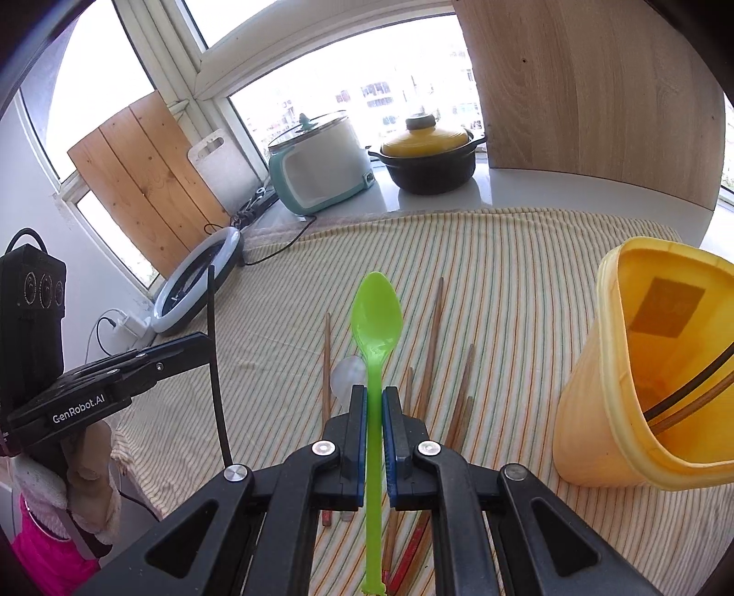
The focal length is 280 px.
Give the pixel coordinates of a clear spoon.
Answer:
[349,374]

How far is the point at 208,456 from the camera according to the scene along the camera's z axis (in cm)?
25.0

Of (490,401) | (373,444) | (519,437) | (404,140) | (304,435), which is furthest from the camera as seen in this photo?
(404,140)

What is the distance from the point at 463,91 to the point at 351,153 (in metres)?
0.268

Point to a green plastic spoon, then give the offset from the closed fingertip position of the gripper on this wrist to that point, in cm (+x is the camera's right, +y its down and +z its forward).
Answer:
(376, 317), offset (0.3, -3.7, 0.7)

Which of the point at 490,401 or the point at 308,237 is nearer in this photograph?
the point at 490,401

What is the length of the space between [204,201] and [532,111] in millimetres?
717

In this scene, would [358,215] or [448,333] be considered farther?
[358,215]

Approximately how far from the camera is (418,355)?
0.253 m

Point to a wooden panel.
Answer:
[597,92]

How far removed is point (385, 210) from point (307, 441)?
1.159 ft

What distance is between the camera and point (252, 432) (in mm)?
256

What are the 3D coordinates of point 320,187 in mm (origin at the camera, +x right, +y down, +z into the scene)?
(-85, -227, 449)

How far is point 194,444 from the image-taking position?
26.5cm

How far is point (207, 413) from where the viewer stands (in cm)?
28.7

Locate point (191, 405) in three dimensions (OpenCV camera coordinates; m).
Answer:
(-0.233, 0.113, 0.303)

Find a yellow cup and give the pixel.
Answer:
(642, 367)

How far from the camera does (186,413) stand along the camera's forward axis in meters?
0.297

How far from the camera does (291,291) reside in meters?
0.366

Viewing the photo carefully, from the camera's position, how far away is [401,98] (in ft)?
1.493

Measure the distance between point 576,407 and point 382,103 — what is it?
62.9 cm
